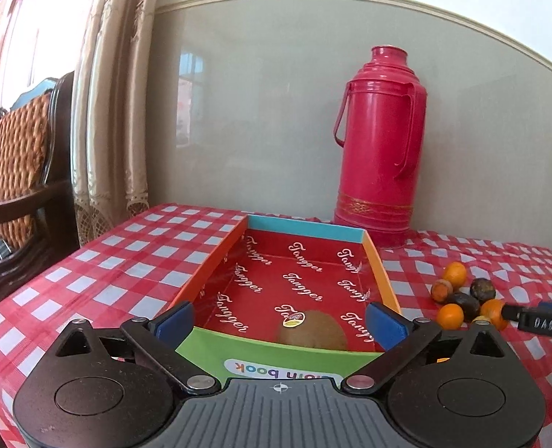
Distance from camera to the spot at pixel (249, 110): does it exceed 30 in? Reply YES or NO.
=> NO
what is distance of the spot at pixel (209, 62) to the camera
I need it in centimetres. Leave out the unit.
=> 55.1
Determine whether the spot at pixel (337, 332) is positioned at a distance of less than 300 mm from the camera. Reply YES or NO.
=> YES
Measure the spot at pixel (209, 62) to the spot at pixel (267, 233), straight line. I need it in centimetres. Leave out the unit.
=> 45.8
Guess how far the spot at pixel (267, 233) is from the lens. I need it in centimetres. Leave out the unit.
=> 38.1
